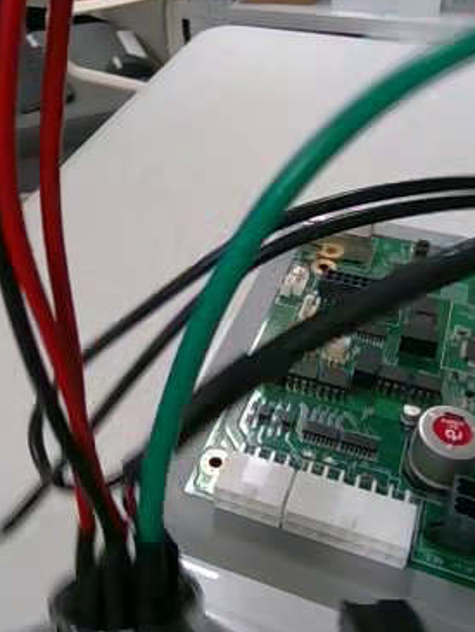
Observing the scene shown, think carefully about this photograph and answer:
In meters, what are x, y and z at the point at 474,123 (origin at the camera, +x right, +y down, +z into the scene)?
(0.223, -0.183, 0.664)

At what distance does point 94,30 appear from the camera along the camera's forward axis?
1476mm

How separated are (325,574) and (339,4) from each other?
8.009ft

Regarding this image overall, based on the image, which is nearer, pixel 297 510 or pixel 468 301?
pixel 297 510

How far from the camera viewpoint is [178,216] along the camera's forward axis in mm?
550

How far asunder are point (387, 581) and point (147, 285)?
34.4cm

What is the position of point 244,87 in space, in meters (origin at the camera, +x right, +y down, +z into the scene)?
(0.006, -0.247, 0.734)

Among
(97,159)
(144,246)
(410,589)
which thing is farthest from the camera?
(97,159)

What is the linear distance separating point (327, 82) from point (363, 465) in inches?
24.41

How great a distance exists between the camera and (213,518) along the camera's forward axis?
18.1cm

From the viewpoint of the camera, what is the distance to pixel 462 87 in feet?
2.37

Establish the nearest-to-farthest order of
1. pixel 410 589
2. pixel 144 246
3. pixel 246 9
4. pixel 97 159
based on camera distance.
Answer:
pixel 410 589
pixel 144 246
pixel 97 159
pixel 246 9

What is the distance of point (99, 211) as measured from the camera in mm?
558

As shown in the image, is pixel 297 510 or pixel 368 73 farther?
pixel 368 73

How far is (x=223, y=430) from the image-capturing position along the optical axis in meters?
0.20

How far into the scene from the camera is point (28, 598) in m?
0.31

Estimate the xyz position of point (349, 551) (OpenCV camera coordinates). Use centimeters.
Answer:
(2.8, 5.9, 17.3)

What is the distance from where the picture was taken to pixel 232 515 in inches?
7.11

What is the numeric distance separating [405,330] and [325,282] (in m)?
0.04

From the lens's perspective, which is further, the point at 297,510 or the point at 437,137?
the point at 437,137

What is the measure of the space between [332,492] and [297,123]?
1.789 feet

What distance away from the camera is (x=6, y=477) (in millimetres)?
361

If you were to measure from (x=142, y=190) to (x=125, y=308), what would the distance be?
0.499 ft
